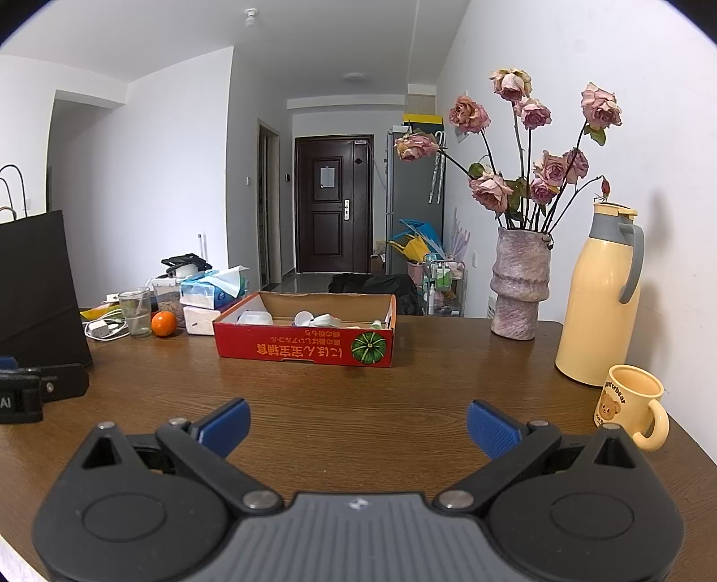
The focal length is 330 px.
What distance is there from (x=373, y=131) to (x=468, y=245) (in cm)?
322.9

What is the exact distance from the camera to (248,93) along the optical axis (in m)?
2.740

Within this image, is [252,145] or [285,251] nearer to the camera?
[252,145]

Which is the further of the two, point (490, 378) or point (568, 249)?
point (568, 249)

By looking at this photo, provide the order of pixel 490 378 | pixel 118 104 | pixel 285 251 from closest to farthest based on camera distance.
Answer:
pixel 490 378 → pixel 118 104 → pixel 285 251

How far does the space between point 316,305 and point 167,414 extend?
442 mm

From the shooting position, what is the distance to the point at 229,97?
2365 millimetres

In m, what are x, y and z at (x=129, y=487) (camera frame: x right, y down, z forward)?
(-0.046, 0.033, 0.049)

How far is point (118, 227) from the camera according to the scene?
108.82 inches

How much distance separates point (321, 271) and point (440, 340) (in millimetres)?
4550

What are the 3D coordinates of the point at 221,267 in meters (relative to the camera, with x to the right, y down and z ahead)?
(-1.296, -0.525, 2.888)

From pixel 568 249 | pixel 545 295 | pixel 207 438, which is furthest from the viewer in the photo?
pixel 568 249

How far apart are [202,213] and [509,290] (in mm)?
2882

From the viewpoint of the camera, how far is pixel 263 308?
776mm

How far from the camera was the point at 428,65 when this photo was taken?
258.8 cm

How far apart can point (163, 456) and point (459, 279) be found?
2.320 m

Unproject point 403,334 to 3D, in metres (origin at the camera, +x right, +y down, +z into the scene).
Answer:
(0.093, 0.024, 0.718)

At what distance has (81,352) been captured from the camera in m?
0.501

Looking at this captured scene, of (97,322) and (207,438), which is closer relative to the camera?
(207,438)

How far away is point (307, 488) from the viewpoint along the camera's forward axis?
0.308 m

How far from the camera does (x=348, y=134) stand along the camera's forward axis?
4370 mm

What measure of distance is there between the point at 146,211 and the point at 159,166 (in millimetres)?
475

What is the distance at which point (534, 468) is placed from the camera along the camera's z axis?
0.068 metres
